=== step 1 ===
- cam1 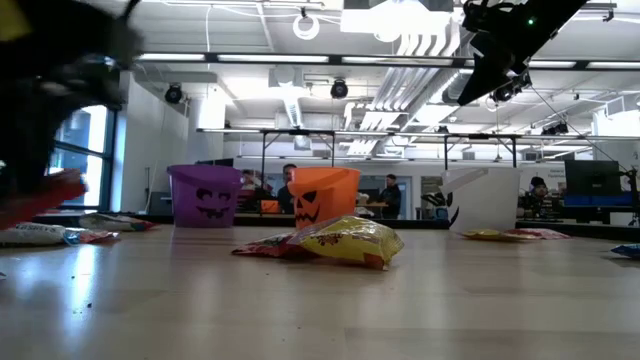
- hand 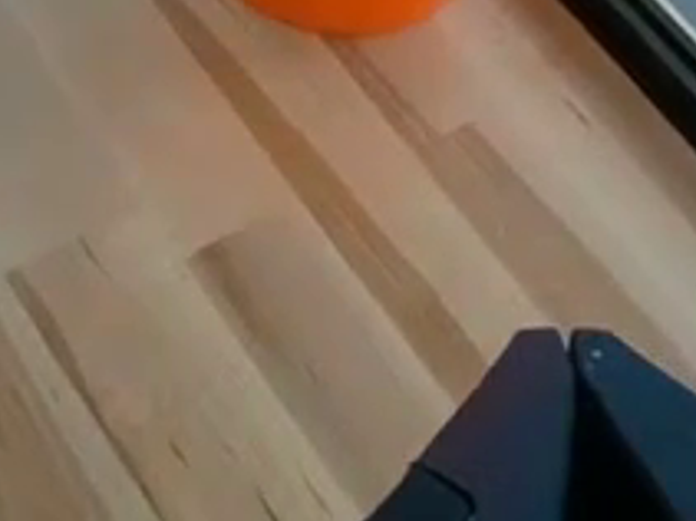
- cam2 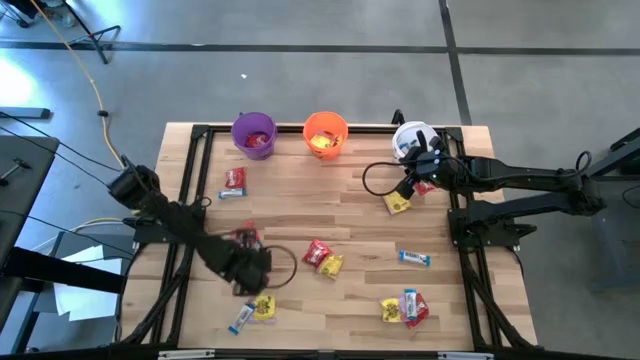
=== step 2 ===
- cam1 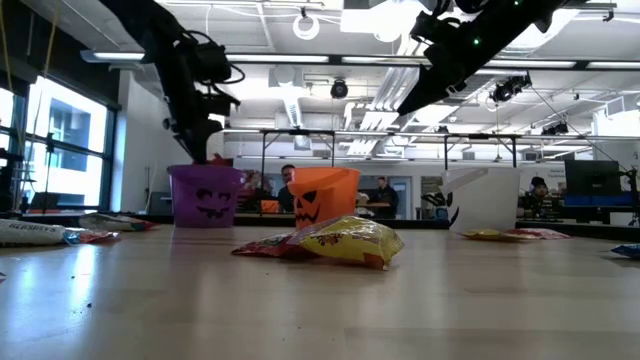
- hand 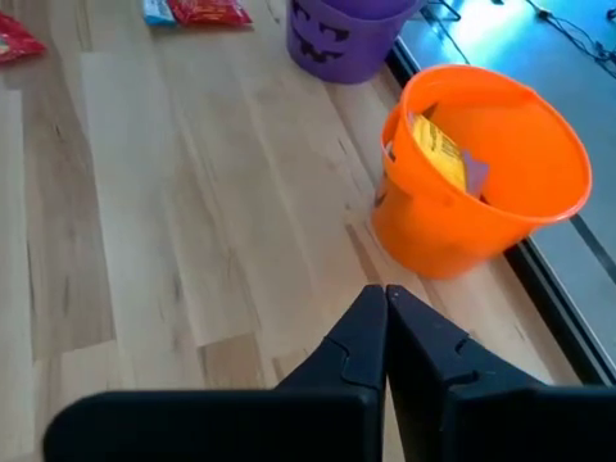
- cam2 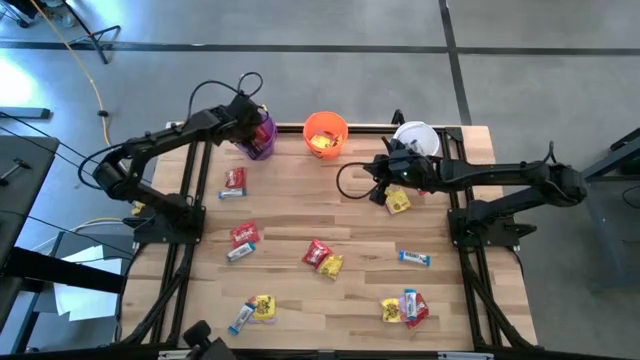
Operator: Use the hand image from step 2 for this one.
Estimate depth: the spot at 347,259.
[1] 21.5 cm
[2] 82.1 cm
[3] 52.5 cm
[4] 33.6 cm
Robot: 4
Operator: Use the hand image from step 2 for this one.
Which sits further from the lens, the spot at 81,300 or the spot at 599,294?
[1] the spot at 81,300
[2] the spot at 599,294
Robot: 2
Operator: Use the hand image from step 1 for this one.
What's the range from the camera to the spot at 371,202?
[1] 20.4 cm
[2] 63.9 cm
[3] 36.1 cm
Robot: 3
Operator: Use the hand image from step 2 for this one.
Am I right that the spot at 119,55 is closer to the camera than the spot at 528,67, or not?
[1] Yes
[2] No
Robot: 1
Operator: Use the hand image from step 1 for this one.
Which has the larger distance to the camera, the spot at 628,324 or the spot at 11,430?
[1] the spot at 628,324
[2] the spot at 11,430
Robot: 1
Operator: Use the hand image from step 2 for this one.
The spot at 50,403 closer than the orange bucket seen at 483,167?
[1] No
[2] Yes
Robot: 2
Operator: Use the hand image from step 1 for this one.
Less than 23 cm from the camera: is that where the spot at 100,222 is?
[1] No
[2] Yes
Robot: 1
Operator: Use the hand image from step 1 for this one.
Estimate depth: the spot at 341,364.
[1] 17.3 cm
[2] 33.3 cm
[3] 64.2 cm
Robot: 2
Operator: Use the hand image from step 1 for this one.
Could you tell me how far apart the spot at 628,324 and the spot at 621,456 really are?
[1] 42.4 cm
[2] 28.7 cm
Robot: 2
